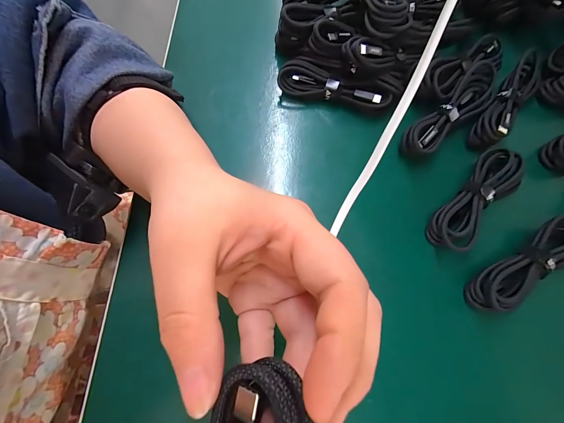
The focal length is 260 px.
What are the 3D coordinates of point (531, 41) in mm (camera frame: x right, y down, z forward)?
(270, -184, 286)

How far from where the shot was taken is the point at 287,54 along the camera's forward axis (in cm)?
28.6

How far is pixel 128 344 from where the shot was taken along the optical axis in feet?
0.680

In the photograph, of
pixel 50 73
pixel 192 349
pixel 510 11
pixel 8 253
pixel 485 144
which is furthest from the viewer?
pixel 510 11

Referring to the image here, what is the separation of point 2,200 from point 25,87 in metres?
0.081

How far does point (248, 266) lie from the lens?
128 mm

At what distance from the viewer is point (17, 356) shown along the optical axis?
16.3 centimetres

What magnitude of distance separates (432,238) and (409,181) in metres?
0.066

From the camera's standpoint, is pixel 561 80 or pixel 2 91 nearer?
pixel 2 91

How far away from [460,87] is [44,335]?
404 mm

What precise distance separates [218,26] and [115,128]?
26.4 centimetres

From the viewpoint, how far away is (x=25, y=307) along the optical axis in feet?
0.560

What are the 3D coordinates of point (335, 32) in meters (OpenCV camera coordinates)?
(0.052, -0.174, 0.256)

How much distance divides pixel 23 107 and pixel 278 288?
212 mm

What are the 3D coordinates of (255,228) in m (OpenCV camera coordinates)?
(-0.010, 0.006, 0.100)

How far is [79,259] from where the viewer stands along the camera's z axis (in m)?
0.194

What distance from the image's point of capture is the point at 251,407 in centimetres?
7.8

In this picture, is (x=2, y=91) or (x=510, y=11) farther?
(x=510, y=11)

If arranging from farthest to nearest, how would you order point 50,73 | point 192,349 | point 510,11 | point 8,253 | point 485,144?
1. point 510,11
2. point 485,144
3. point 50,73
4. point 8,253
5. point 192,349

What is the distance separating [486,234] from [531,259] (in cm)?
6.1

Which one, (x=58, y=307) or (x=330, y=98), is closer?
(x=58, y=307)

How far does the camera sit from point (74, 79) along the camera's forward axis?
185mm

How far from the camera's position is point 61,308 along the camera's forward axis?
197mm
